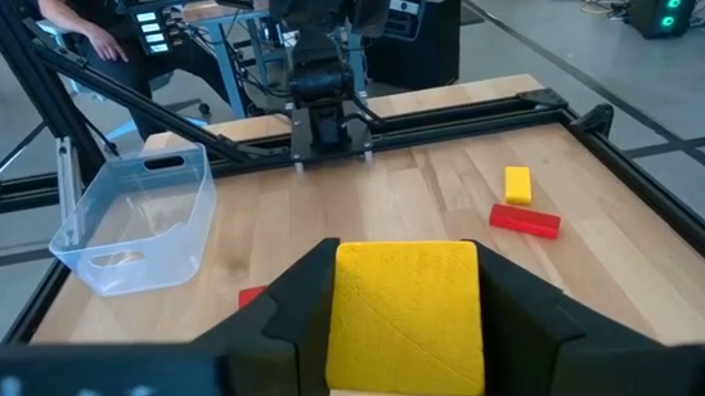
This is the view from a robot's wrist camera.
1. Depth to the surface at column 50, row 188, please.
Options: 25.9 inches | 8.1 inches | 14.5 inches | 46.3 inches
25.9 inches
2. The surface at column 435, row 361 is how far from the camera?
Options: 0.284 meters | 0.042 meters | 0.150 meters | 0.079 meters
0.079 meters
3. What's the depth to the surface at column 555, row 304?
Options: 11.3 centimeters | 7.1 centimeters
7.1 centimeters
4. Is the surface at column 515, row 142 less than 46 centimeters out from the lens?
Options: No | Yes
No
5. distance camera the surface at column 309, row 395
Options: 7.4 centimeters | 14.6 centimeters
7.4 centimeters
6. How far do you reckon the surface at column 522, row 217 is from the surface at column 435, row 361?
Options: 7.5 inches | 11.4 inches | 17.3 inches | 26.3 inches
17.3 inches
